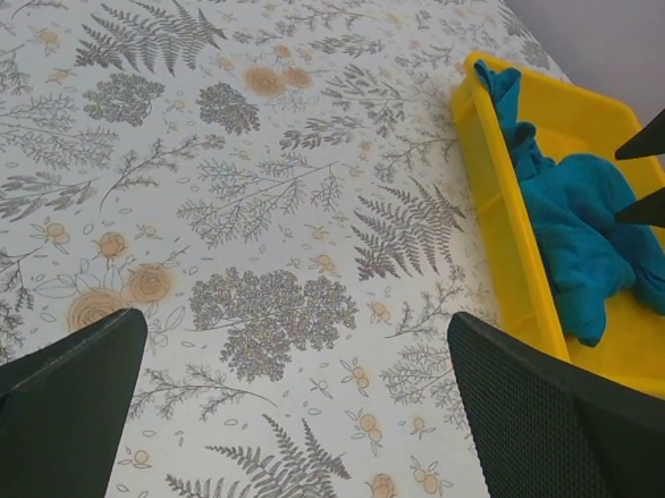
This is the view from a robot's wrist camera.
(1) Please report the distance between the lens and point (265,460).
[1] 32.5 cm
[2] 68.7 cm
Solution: 1
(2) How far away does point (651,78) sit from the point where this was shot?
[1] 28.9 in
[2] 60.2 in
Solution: 1
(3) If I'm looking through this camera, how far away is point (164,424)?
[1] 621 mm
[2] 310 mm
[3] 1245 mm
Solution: 2
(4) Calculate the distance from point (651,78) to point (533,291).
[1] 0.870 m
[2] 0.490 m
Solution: 2
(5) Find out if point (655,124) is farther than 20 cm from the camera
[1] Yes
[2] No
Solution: 1
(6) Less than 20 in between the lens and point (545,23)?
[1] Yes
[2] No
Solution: 2
